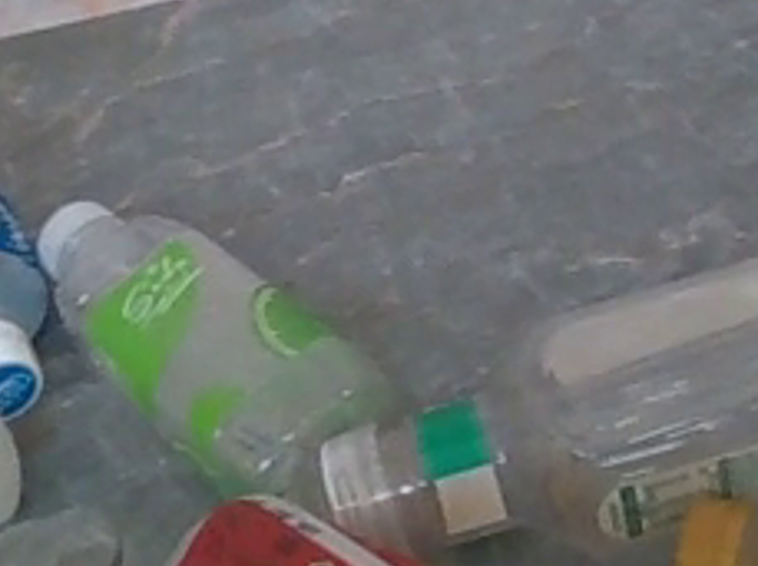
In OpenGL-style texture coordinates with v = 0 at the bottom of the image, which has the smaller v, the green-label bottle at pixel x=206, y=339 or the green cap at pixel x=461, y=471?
The green cap
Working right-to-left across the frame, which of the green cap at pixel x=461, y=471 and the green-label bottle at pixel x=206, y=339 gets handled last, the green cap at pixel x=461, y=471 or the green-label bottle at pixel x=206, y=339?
The green-label bottle
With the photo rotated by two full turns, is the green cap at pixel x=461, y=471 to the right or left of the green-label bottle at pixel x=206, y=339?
Right
